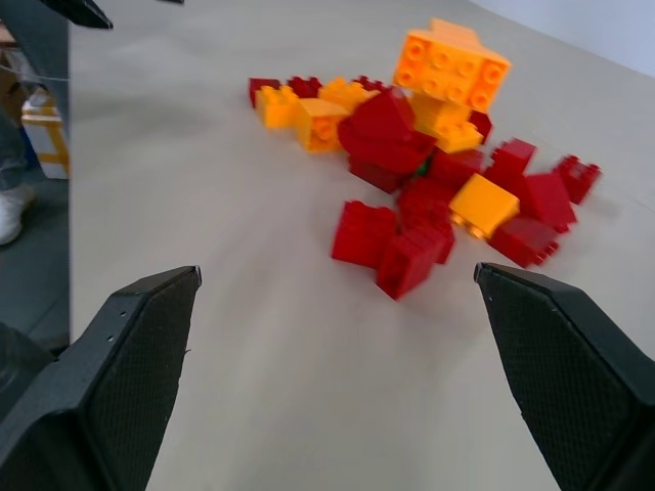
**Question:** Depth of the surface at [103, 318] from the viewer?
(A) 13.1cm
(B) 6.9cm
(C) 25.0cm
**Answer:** B

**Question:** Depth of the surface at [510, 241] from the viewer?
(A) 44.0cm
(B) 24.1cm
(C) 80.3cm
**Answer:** B

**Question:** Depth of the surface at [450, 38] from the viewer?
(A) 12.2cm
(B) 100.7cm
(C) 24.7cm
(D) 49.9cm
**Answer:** C

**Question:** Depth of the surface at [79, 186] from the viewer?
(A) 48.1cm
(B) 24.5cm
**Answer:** B

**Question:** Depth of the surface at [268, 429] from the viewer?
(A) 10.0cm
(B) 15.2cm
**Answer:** B

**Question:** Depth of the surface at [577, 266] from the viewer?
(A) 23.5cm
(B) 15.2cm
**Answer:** A

